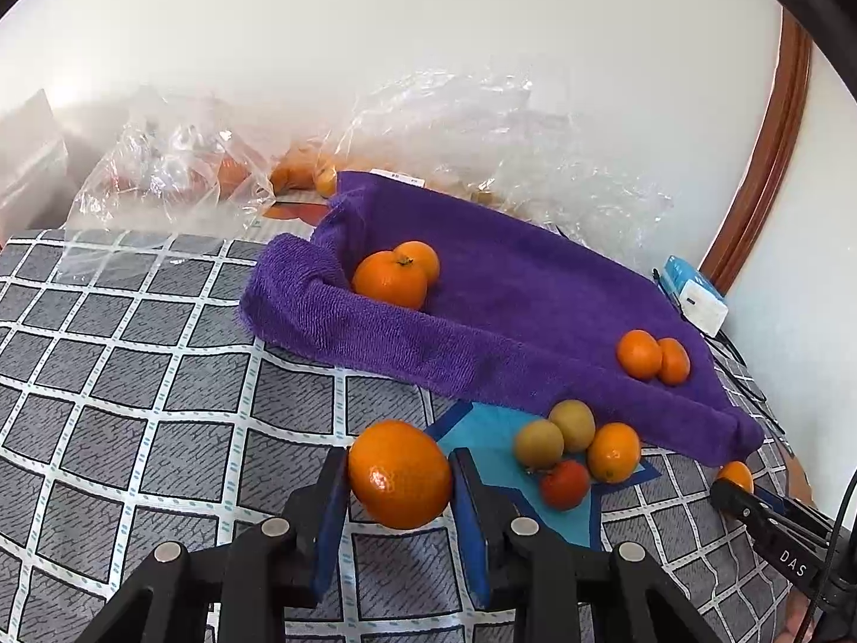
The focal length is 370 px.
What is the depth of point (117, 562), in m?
0.085
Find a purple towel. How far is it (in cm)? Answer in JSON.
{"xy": [524, 318], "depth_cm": 25.2}
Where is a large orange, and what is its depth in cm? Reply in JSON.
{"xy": [392, 278], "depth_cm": 18.7}
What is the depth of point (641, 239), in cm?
40.1
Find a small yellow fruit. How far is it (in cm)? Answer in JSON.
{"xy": [574, 417], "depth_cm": 16.8}
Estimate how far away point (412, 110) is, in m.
0.326
